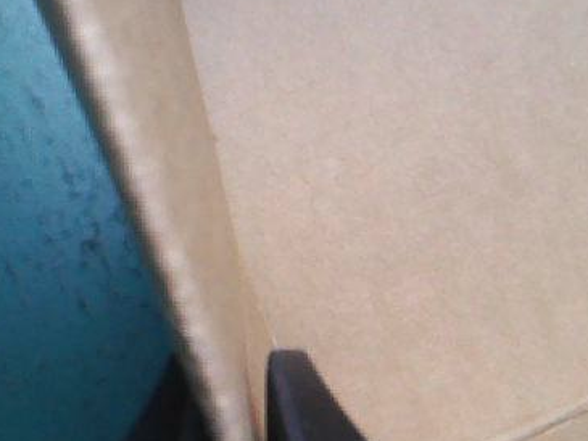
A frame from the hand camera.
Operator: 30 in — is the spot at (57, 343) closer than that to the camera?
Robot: yes
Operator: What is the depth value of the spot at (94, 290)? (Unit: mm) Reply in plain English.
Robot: The spot at (94, 290) sits 267 mm from the camera.
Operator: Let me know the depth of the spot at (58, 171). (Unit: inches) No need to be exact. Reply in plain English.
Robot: The spot at (58, 171) has a depth from the camera of 11 in.
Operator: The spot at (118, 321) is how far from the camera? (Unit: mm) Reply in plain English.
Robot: In this image, the depth of the spot at (118, 321) is roughly 268 mm.
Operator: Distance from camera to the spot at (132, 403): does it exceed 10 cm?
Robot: yes
